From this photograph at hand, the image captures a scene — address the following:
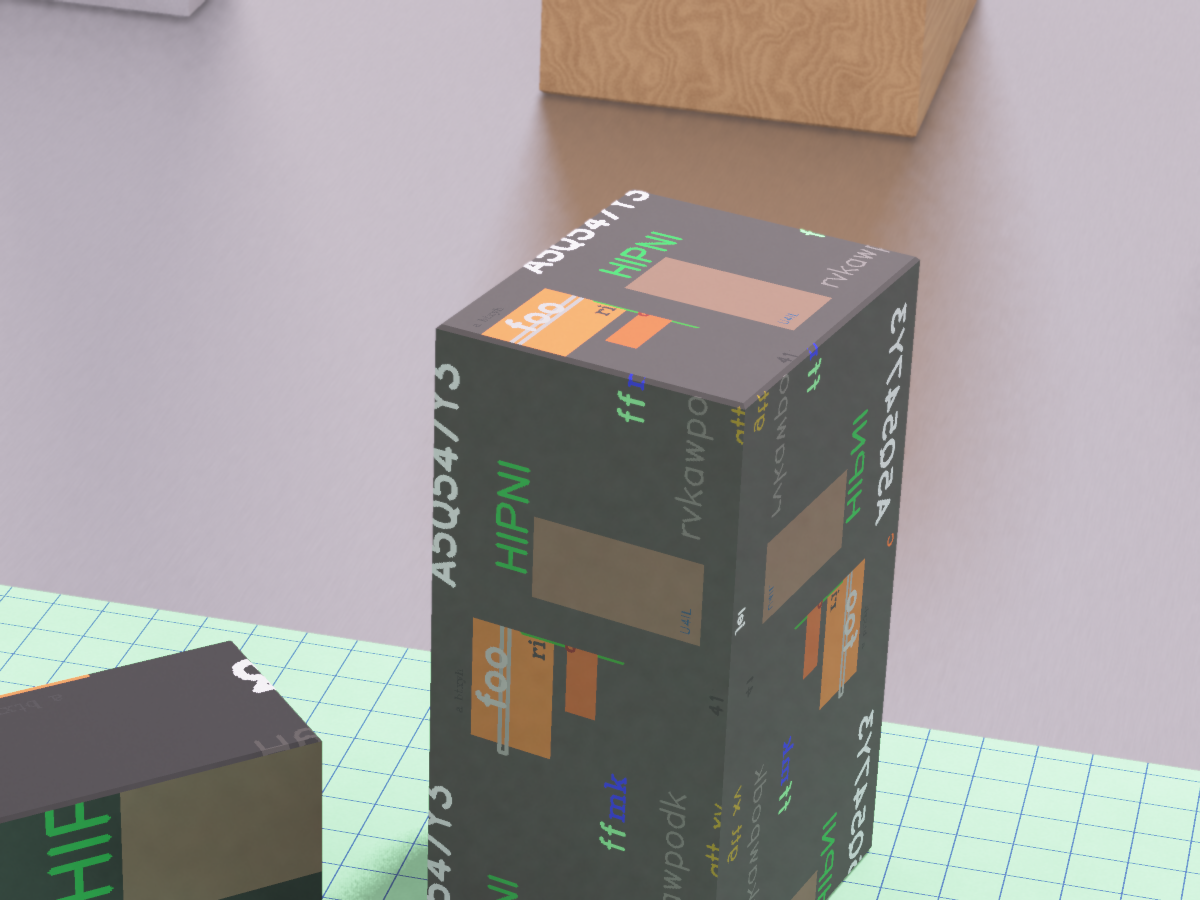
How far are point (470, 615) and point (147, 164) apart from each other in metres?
2.723

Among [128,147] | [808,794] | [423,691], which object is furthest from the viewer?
[128,147]

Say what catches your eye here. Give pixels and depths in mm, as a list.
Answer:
- box (666,561): 652 mm

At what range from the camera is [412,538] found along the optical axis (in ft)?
8.875

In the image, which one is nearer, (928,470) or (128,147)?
(928,470)

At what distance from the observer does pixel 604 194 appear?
332.7cm

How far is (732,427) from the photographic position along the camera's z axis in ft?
2.076

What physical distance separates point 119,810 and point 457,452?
100 millimetres

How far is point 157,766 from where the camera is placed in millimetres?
696

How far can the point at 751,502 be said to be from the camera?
2.112 ft

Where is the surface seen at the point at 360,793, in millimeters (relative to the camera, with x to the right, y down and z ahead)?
(-52, 75, 768)

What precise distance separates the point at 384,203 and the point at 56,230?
30.7cm

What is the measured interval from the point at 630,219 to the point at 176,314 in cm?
238.2

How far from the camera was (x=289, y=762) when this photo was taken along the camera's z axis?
0.706 metres

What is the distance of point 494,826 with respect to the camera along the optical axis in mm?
698

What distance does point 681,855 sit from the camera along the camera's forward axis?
678 mm

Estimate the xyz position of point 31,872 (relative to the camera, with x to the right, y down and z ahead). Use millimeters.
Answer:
(-111, 83, 686)
